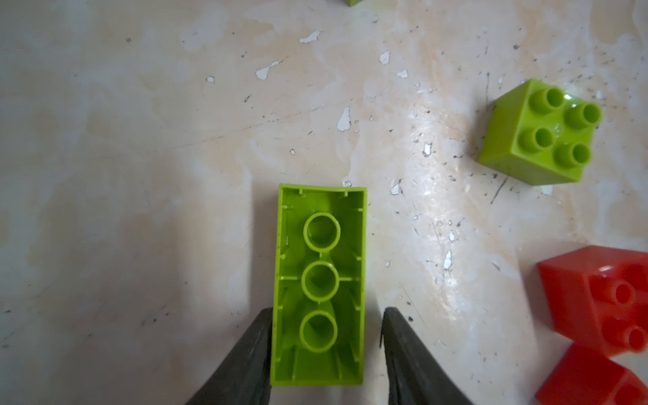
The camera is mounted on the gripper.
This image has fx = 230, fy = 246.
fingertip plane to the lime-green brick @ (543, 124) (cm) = 3.5
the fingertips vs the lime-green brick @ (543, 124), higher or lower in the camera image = lower
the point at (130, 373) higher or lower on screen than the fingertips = lower
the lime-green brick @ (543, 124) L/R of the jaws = right
